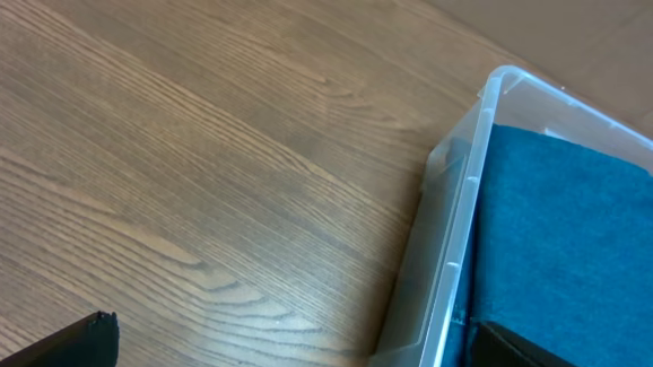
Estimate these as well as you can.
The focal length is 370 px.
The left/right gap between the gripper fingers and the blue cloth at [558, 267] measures 22.0cm right.
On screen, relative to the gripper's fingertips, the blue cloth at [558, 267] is higher.
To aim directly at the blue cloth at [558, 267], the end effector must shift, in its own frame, down.
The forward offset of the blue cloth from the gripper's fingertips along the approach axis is 17.7cm.
